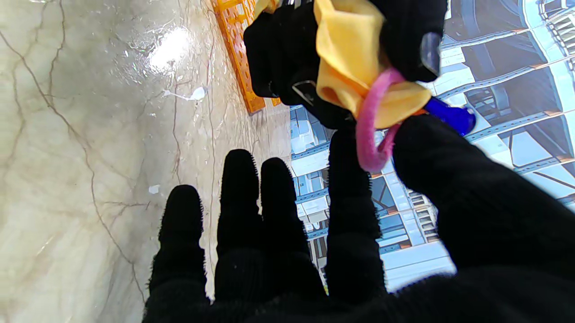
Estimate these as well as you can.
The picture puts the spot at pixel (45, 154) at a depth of 5.3 in.
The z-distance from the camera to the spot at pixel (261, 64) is 5.8 in.
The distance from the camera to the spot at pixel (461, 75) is 25.0 in.
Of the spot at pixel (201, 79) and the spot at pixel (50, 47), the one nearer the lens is the spot at pixel (50, 47).
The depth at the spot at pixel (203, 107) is 12.3 in.
